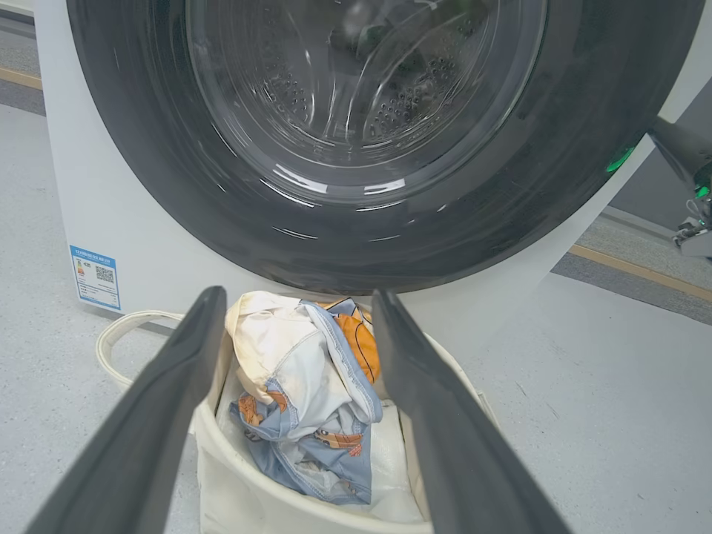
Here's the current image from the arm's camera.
Prompt: How far from the camera would you say the washing machine door seen at [149, 149] is? Round it.
Response: about 34 centimeters

Prompt: Quick one: depth of the point at [93, 316]? Round it.
Response: about 58 centimeters

Prompt: I'd like the distance from the camera to the point at [300, 423]. Round it.
Response: about 36 centimeters

Prompt: Distance of the washing machine door seen at [149, 149] relative to the point at [93, 316]? Round it.
Response: about 40 centimeters

Prompt: What's the camera depth reading for the point at [433, 45]? Round it.
Response: about 33 centimeters

